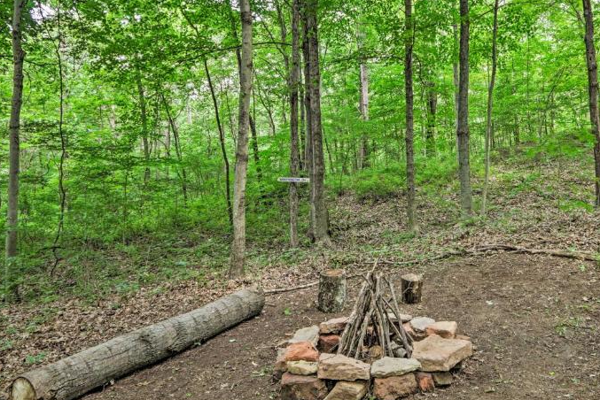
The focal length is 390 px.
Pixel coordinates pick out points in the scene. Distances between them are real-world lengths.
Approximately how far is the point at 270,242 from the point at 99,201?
4.53m

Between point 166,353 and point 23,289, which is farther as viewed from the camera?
point 23,289

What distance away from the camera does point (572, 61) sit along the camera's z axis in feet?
41.6

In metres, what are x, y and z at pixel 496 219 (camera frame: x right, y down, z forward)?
(5.22, 0.51, 9.54)

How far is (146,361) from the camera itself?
17.2ft

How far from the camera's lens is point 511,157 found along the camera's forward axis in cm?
1564

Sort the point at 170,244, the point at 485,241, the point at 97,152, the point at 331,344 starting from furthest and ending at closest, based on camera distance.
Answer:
the point at 170,244 > the point at 97,152 > the point at 485,241 > the point at 331,344

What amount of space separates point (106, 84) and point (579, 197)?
1576 cm

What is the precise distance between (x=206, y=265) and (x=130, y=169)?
3106mm

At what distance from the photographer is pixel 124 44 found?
9077 millimetres

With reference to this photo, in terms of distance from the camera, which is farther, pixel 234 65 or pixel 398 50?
pixel 234 65

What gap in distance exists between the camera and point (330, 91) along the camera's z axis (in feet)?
84.2

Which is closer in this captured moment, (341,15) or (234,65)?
(341,15)

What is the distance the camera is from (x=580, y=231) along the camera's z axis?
748 centimetres

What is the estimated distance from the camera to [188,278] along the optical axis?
9153mm

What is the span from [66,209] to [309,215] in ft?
23.2

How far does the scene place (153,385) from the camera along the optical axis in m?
4.90

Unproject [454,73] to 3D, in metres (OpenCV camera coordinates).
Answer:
(6.39, -5.24, 15.11)

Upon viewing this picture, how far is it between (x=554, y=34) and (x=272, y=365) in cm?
1761

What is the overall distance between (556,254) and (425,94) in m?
10.7

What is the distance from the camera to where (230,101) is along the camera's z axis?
19.2 metres

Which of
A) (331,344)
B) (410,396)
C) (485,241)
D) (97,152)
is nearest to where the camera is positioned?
(410,396)

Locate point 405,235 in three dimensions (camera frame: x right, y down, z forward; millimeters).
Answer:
(2842, 955, 9944)
